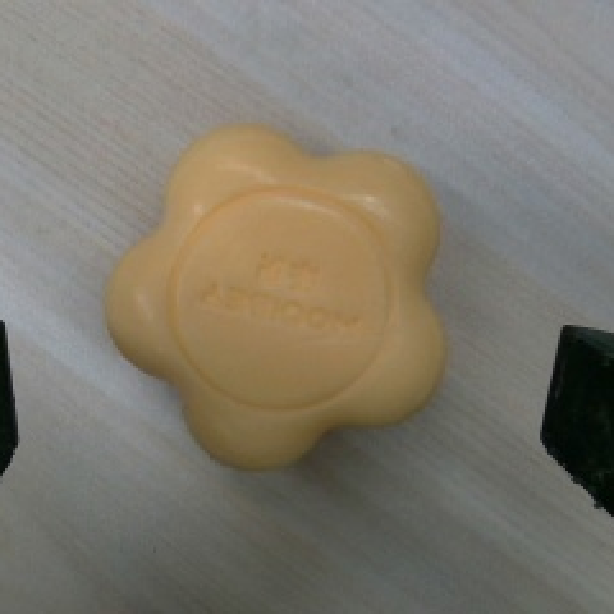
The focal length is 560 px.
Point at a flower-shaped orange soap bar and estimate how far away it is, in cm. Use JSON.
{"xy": [269, 310], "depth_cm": 9.7}
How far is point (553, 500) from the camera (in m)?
0.131
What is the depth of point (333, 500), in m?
0.135
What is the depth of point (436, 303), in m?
0.129
